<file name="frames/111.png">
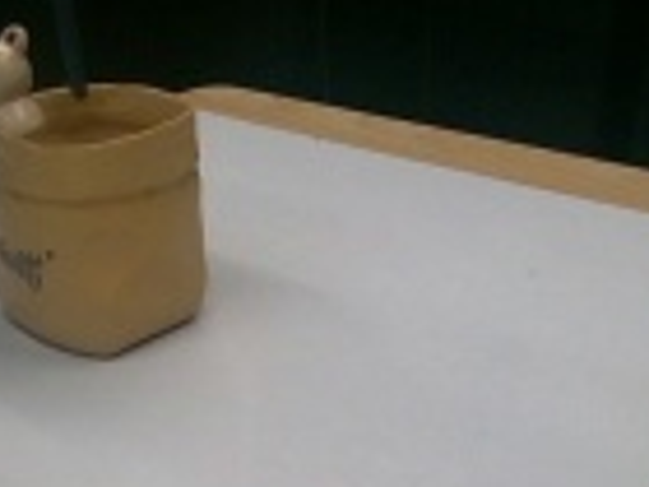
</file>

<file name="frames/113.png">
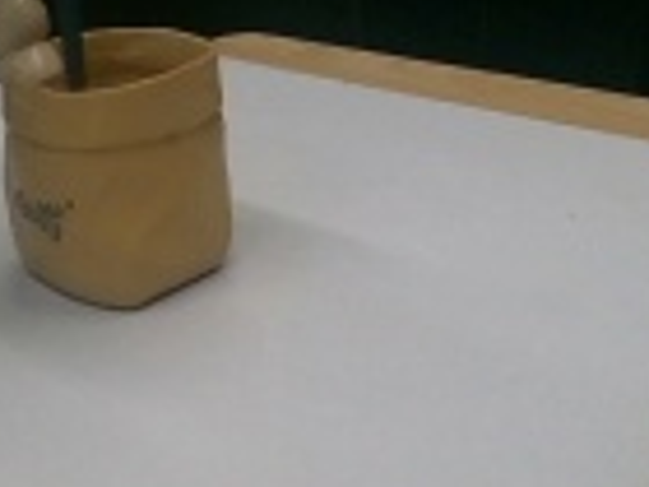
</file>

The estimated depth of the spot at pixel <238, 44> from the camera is 71.1 cm.
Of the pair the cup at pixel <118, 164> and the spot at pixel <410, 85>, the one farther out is the spot at pixel <410, 85>.
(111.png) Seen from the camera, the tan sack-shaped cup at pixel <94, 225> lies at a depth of 32.6 cm.
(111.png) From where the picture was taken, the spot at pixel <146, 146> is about 32.4 cm away.
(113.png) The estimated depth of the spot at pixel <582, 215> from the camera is 40.0 cm.
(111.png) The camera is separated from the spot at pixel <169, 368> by 34.0 cm.
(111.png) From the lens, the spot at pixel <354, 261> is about 42.3 cm away.
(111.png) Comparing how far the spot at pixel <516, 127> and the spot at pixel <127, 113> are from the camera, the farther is the spot at pixel <516, 127>.
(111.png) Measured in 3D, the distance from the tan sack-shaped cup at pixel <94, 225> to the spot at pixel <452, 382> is 12.4 cm.
